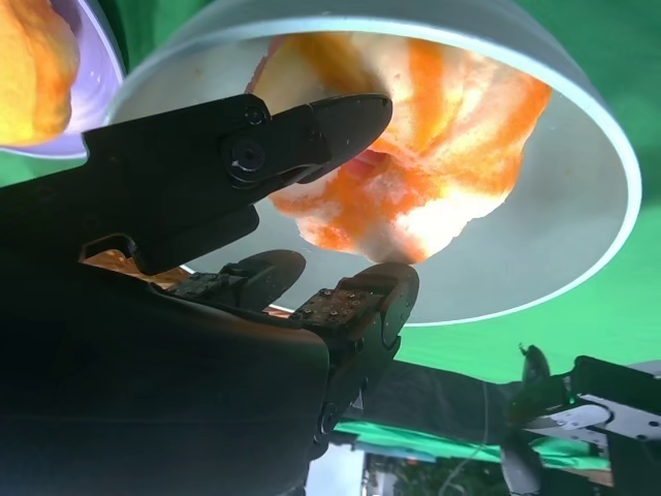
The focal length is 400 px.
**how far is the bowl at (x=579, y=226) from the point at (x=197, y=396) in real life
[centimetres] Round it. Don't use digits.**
eighteen centimetres

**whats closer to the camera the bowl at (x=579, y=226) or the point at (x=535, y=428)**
the bowl at (x=579, y=226)

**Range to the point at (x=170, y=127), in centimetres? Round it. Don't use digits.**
seven centimetres

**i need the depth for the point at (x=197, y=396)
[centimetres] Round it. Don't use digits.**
six centimetres

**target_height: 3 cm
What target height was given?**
3 cm

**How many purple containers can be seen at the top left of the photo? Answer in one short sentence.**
There is one purple container at the top left.

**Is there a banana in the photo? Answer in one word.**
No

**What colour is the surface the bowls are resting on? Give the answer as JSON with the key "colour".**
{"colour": "green"}

